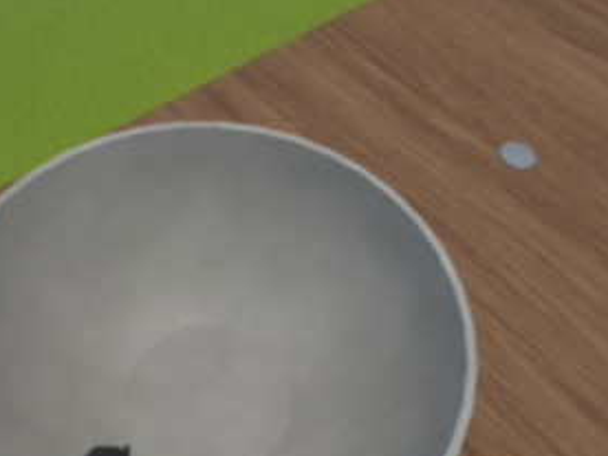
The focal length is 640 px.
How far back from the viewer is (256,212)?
27.9cm

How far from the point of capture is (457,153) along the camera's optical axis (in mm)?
374

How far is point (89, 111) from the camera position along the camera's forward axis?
4.484 feet

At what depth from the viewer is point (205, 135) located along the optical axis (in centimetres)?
25.8

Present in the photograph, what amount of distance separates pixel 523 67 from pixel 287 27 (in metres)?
1.27

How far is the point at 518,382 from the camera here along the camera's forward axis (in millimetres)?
288

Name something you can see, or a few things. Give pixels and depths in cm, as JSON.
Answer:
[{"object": "coin", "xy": [516, 155], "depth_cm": 37.6}, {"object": "bowl", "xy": [203, 357], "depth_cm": 27.0}]

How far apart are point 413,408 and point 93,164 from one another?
0.497 feet

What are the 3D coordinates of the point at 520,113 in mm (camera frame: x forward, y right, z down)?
(402, 129, -67)

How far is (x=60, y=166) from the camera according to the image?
9.27 inches

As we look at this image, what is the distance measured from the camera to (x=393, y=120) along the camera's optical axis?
0.39m

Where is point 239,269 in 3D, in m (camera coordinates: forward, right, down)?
(0.286, -0.029, 0.019)

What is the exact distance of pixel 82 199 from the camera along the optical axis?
0.824ft
